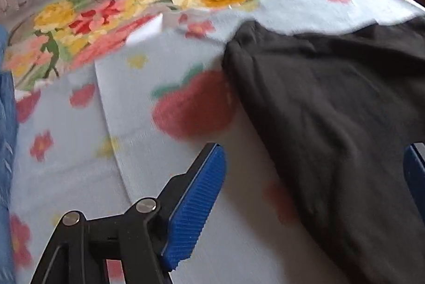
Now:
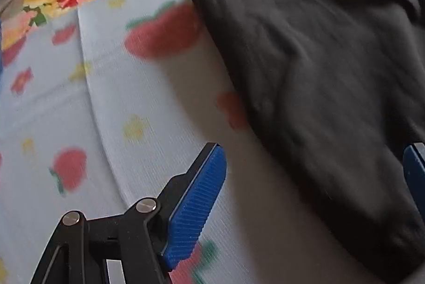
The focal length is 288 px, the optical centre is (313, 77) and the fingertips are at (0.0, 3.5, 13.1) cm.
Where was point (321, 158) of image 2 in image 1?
[375, 259]
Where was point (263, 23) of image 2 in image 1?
[306, 108]
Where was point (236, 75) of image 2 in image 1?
[285, 172]
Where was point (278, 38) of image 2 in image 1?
[324, 126]
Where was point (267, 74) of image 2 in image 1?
[318, 173]
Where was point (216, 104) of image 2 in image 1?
[263, 197]
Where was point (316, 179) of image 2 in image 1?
[371, 280]
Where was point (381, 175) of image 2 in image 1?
out of view
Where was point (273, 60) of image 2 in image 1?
[322, 156]
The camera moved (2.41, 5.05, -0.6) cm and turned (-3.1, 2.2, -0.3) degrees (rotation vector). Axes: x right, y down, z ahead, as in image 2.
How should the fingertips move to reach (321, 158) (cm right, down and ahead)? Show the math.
Match in image 1: (375, 259)
Lens distortion: too large to triangulate
Depth by eye ≈ 15.3 cm
Right of the camera = (x - centre x) · depth / focal length = (321 - 313) · 15.3 / 288 = 0.4 cm
Down from the camera = (y - centre y) · depth / focal length = (158 - 77) · 15.3 / 288 = 4.3 cm
Offset = (right, down, depth) - fingertips = (0.4, 4.3, 15.3) - (0.0, 3.5, 13.1) = (0.4, 0.8, 2.2) cm
If I closed now, would that point be between the fingertips? no
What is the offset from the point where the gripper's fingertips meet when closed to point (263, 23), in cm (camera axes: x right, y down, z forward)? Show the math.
Match in image 1: (306, 108)
Lens distortion: small
With the camera's turn undone = (306, 108) rotated by (3.1, -2.2, 0.3) degrees = (295, 92)
Parallax in y = 92 - 23 = 69 px
Pixels from centre = 92 - 77 = 15 px
Depth = (focal length · move down - pixels from centre · move ahead) / parallax = (288 · 5.05 - 15 · (-0.6)) / 69 = (1454.4 - (-9)) / 69 = 1463.4 / 69 = 21.2 cm
Right of the camera = (x - centre x) · depth / focal length = (263 - 313) · 21.2 / 288 = -3.7 cm
Down from the camera = (y - centre y) · depth / focal length = (23 - 77) · 21.2 / 288 = -4.0 cm
Offset = (right, down, depth) - fingertips = (-3.7, -4.0, 21.2) - (0.0, 3.5, 13.1) = (-3.7, -7.5, 8.1) cm
If I closed now, would that point be between the fingertips? no
